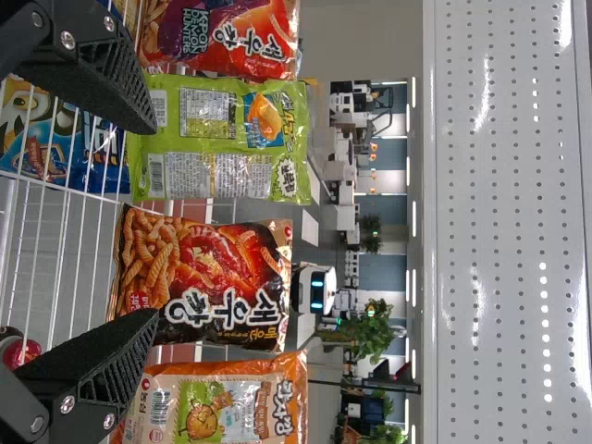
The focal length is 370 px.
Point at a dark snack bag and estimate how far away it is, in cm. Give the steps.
Location: (216, 281)
Edge pixels: (117, 272), (289, 288)
Span in pixels = sqrt((289 - 117)^2 + (288 - 272)^2) = 173 px
Real span: about 19.7 cm
Distance from the camera = focal length * real span / span in pixels = 370 * 19.7 / 173 = 42.1 cm
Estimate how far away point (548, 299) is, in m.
0.403
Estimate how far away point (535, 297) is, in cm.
40.6
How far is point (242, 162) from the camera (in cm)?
44.8
